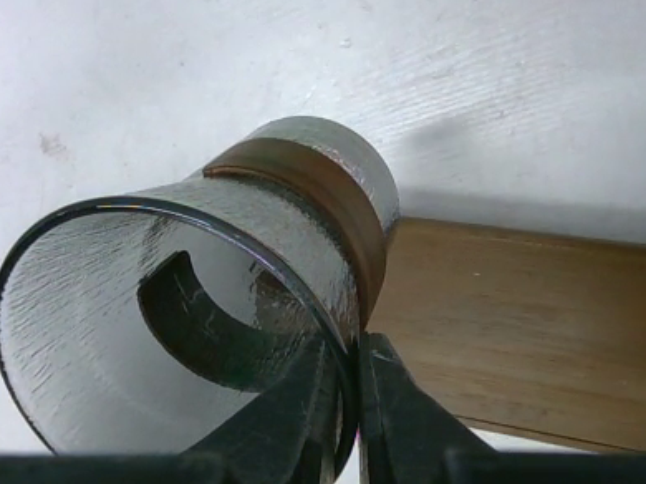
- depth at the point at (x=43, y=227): 13.6 cm.
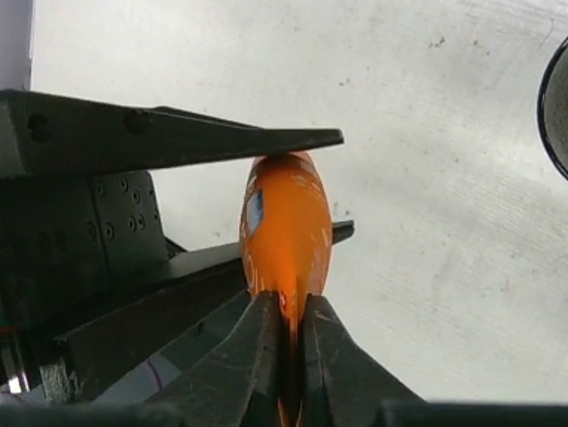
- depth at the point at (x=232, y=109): 52.8 cm.
